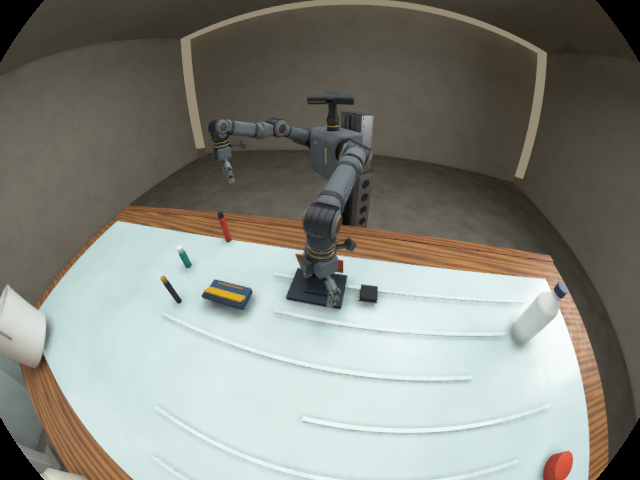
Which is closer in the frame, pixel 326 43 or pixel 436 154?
pixel 326 43

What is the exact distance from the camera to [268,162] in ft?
13.441

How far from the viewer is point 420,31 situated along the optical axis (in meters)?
2.495

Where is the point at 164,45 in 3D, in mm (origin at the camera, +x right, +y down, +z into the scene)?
(-3394, -4245, 2566)

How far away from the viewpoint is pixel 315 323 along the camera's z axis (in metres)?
0.554

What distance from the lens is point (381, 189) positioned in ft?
10.065

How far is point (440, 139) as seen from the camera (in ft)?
12.491

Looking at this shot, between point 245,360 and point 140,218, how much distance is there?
120.5 cm

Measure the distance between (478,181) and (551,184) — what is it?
1639mm

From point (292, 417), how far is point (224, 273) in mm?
501

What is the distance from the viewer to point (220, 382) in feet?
1.356

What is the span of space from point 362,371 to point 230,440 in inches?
13.60

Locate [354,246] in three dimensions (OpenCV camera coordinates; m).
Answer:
(0.085, 0.016, 0.538)

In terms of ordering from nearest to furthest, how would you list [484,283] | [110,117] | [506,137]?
[484,283] < [110,117] < [506,137]

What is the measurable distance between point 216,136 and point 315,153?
0.547 metres

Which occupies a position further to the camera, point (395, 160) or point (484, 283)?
point (395, 160)

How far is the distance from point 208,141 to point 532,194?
787.9cm

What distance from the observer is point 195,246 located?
805mm

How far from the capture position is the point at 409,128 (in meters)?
3.861

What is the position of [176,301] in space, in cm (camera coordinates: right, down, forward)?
(-45.4, 19.5, 57.7)

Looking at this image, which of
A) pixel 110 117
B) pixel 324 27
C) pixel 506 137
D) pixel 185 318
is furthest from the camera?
pixel 506 137

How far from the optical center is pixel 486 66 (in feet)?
8.139

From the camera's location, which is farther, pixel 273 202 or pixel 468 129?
pixel 468 129
